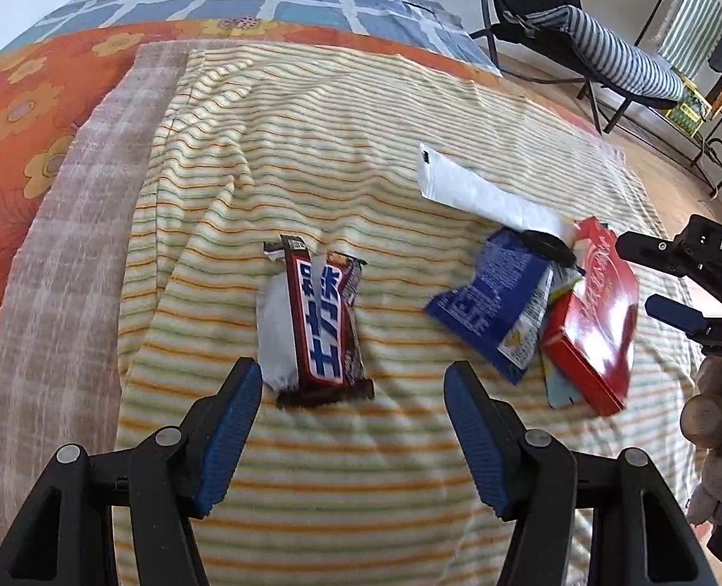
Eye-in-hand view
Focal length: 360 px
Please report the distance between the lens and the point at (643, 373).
216 mm.
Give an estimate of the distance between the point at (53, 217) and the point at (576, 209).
411 mm.
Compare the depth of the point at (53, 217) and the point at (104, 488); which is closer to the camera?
The point at (104, 488).
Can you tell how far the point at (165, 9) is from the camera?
408 mm.
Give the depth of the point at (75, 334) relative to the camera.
136 mm.
